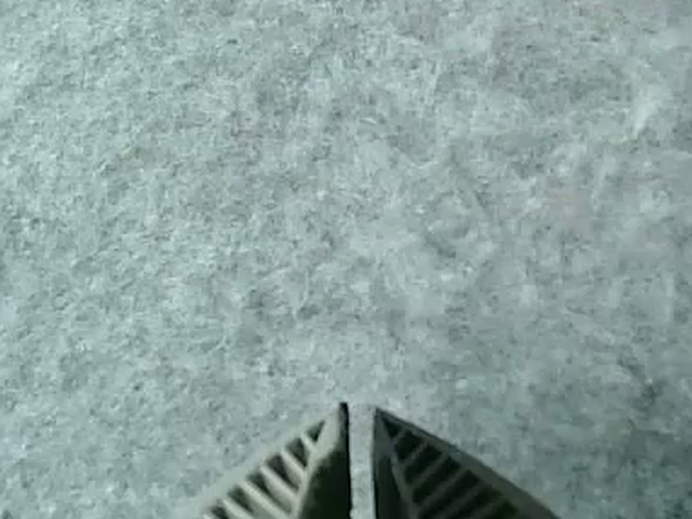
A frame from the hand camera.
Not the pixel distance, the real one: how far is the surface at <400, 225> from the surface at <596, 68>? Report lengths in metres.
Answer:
0.054 m.
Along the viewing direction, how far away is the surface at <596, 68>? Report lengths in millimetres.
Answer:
172 mm.
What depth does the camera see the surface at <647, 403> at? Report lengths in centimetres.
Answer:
14.5 cm.
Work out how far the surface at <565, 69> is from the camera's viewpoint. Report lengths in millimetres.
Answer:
174 mm.
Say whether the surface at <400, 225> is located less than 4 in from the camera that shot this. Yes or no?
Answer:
No.
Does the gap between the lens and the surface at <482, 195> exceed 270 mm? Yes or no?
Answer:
No.
